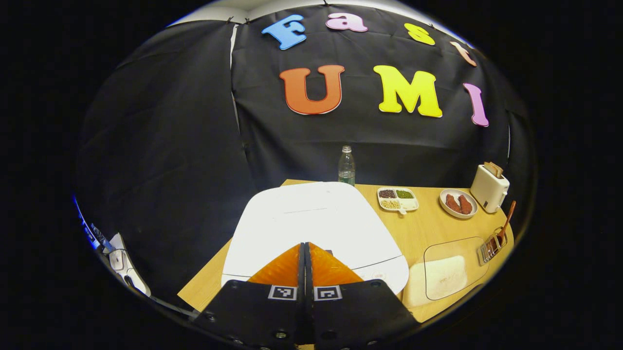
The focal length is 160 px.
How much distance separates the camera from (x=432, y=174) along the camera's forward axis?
0.635 m

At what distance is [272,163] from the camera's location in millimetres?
811

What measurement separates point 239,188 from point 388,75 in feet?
3.349

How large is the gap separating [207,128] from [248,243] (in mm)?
674

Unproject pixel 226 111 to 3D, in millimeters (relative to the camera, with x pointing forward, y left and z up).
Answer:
(641, 441, 391)

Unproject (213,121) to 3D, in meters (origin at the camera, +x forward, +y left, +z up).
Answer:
(0.596, 0.481, 0.313)

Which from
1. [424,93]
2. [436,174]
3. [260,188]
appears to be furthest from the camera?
[260,188]

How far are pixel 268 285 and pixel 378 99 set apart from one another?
768 mm

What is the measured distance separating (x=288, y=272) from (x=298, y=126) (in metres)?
0.706

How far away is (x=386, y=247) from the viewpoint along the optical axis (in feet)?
0.538

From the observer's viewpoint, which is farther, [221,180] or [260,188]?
[260,188]

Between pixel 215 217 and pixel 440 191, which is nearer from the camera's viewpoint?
pixel 440 191

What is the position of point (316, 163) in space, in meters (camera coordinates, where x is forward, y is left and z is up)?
(0.761, -0.021, 0.081)

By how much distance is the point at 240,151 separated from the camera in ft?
2.554

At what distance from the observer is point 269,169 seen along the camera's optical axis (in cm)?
83.2

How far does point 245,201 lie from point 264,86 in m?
0.739

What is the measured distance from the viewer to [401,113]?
57.4 cm

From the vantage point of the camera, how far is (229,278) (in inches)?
5.02

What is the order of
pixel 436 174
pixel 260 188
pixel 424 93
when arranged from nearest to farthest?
pixel 424 93 → pixel 436 174 → pixel 260 188

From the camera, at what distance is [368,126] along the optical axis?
64.1 centimetres

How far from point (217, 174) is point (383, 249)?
78.0 cm

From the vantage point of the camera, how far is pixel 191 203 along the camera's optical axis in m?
0.566

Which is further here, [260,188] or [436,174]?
[260,188]
